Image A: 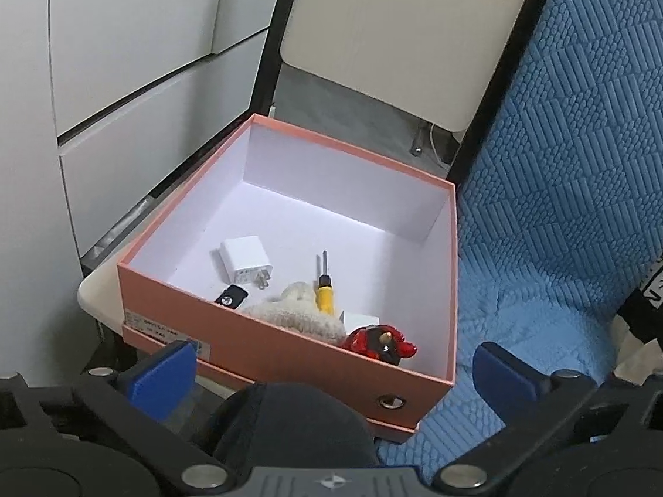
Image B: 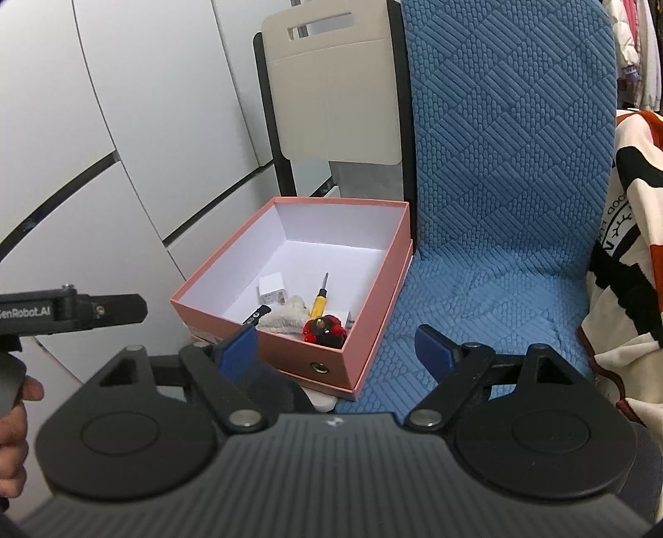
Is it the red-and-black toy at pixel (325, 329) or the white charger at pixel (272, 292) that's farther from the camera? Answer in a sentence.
The white charger, it's more distant.
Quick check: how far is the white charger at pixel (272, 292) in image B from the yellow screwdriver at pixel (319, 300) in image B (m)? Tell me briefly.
Straight line: 0.094 m.
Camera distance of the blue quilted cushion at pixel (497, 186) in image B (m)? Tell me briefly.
0.461 m, roughly.
